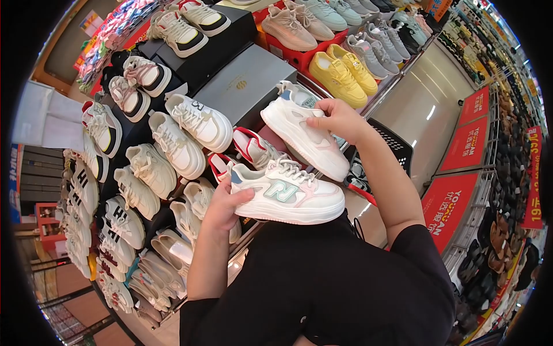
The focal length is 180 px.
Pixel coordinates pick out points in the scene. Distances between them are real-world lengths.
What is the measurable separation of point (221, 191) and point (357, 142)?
292 millimetres

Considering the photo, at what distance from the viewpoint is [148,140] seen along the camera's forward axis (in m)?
0.493

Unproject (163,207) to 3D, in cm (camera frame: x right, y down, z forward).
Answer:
(-41.4, 9.5, 51.3)

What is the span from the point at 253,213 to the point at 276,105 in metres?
0.222

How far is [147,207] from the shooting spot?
420 mm

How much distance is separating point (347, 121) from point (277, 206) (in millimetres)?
201

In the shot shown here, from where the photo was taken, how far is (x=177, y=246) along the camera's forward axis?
522mm

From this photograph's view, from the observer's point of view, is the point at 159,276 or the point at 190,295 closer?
the point at 190,295

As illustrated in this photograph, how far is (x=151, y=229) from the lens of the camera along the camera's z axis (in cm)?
48.9

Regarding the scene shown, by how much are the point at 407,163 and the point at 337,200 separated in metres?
0.904

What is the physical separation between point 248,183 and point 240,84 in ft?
1.170

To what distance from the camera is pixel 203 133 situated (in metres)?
0.424

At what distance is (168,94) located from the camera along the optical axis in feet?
1.372

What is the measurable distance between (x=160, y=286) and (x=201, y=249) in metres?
0.541

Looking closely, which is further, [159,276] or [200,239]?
[159,276]

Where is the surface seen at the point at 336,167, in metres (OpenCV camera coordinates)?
(0.117, -0.028, 0.367)

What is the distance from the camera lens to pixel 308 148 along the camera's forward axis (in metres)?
0.359

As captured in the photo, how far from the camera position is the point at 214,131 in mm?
423

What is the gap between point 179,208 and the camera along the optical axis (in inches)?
21.35

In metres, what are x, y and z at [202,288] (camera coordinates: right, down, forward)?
(-0.175, 0.239, 0.310)
